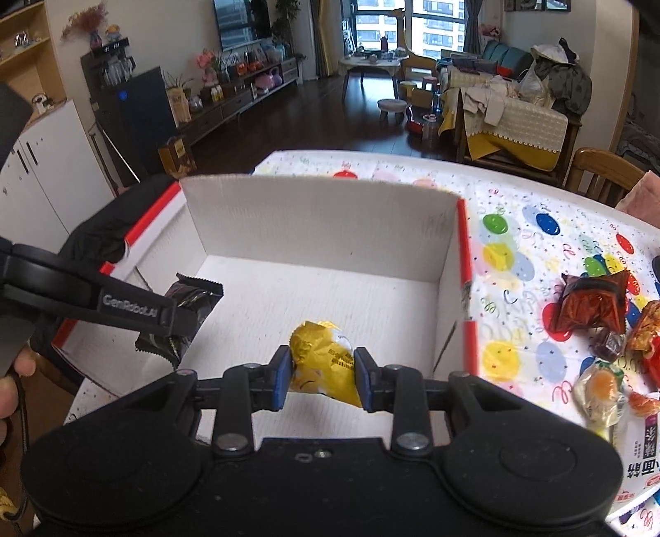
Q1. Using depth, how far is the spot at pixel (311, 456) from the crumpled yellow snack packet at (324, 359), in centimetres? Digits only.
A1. 7.4

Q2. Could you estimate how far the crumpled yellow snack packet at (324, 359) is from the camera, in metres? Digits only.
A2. 0.127

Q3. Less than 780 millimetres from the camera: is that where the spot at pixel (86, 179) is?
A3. no

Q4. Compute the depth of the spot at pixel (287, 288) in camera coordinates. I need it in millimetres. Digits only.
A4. 311

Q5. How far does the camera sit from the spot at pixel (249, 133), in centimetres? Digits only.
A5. 249.9

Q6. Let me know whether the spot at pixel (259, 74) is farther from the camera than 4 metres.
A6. no

